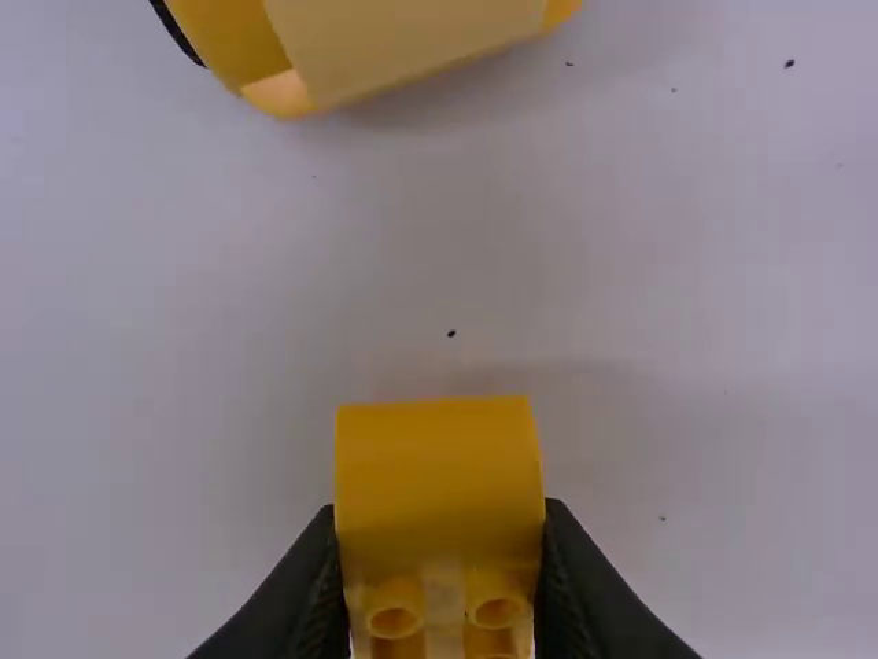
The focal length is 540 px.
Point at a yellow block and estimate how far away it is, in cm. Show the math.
Location: (441, 508)
Opposite edges: (336, 527), (541, 527)
Size in pixels = 541 - 336 = 205 px
Physical size ≈ 3.1 cm
Depth = focal length · physical size / size in pixels = 540 · 3.1 / 205 = 8.2 cm
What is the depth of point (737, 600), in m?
0.133
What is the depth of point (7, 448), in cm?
10.9
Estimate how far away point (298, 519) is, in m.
0.118
